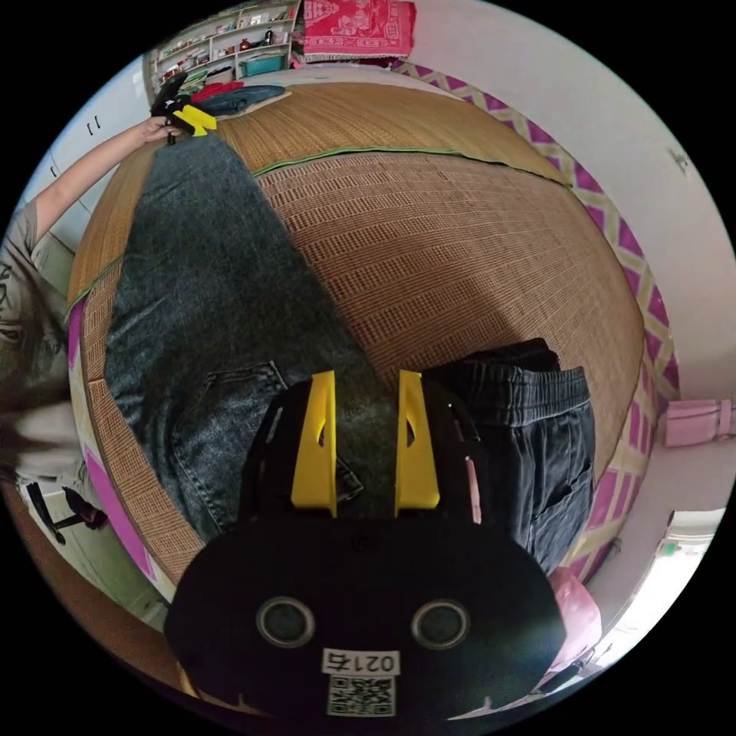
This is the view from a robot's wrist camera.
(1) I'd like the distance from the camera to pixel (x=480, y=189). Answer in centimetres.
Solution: ~35.8 centimetres
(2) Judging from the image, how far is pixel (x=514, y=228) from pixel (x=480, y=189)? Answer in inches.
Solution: ~4.8 inches
